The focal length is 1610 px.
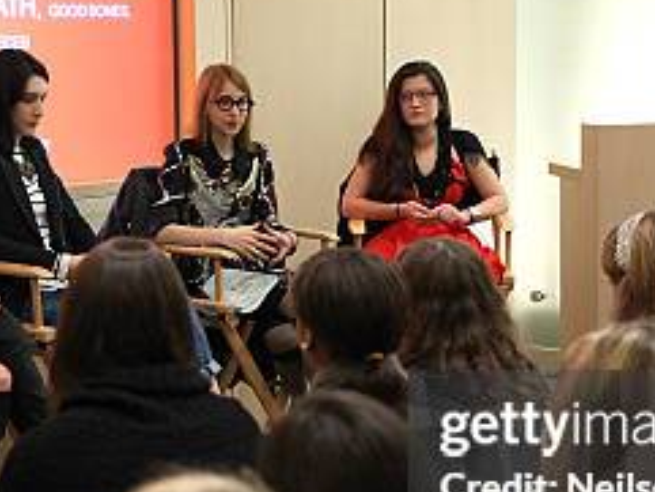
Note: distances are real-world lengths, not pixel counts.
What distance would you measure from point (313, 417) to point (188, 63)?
448 cm

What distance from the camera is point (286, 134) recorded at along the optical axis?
6.42 metres

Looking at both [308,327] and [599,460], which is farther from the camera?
[308,327]

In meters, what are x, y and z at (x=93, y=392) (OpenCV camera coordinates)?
(-0.37, 0.23, 2.55)

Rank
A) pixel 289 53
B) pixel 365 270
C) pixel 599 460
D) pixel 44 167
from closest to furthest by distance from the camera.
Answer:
pixel 599 460, pixel 365 270, pixel 44 167, pixel 289 53

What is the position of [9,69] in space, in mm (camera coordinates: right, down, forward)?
(-953, -530, 4790)

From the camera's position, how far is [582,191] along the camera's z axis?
6.00 meters

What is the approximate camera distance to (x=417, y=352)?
10.3ft

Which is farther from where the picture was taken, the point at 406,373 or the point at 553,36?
the point at 553,36

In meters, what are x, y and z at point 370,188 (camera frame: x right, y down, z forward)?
(0.15, -0.20, 5.70)

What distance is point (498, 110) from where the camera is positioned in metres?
7.47

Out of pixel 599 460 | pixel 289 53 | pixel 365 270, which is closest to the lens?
pixel 599 460

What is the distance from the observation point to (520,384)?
3092 mm

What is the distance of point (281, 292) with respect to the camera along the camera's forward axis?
209 inches

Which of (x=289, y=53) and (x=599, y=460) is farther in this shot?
(x=289, y=53)

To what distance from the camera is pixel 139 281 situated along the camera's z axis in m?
2.64

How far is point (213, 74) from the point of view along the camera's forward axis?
17.6ft

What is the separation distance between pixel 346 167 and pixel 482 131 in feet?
3.07

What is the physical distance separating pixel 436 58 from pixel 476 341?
408cm

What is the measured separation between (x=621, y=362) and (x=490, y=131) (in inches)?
213

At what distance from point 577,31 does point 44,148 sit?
3.54 metres

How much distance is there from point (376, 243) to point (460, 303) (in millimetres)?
2436

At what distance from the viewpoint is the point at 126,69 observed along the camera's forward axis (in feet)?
19.2
